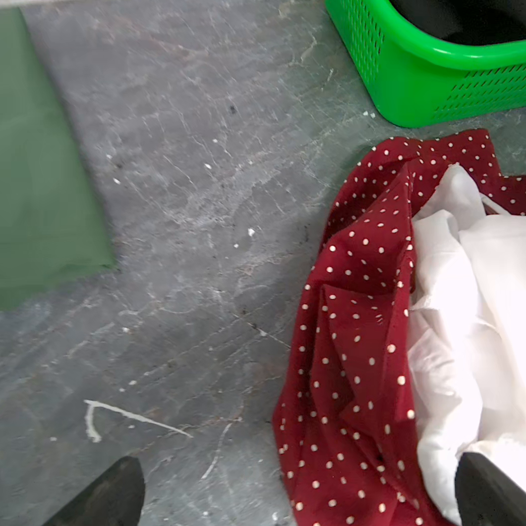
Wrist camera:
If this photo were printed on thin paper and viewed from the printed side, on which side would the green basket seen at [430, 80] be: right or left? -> Right
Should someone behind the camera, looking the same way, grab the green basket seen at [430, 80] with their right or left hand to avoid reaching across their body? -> Right
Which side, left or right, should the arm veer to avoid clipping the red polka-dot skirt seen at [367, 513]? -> Left
